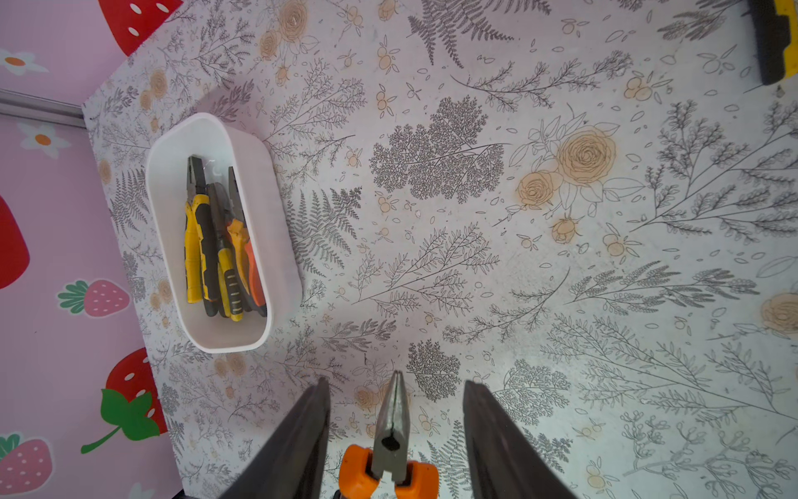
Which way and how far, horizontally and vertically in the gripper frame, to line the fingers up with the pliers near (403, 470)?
right 0.5 cm; down 7.9 cm
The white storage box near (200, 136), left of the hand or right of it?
left
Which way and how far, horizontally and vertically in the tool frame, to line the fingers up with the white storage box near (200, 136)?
left 23.4 cm; up 4.5 cm
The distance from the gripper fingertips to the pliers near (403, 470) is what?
8.2 cm
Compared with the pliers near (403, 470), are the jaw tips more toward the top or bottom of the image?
top
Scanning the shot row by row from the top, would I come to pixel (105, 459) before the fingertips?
no
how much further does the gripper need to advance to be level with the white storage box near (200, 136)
29.3 cm
